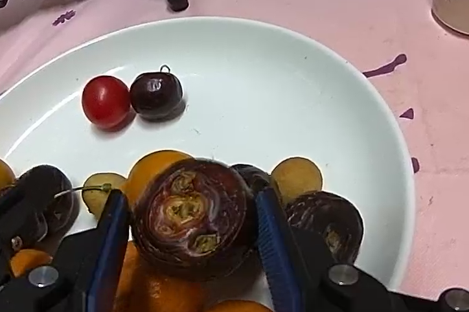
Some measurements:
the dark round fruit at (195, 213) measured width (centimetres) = 3.7
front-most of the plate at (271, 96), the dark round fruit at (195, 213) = dark round fruit
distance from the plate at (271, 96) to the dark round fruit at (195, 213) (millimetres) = 127
